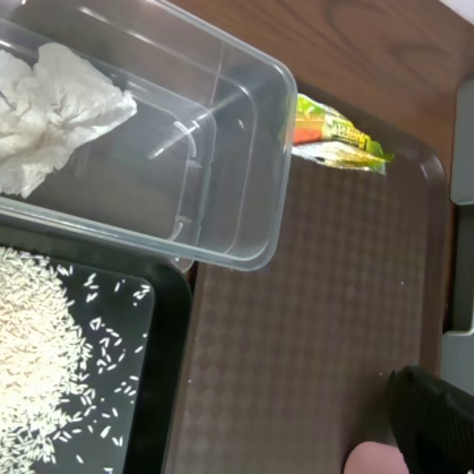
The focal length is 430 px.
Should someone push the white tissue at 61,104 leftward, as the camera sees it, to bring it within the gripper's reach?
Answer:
No
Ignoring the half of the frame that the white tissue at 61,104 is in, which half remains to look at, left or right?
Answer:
Right
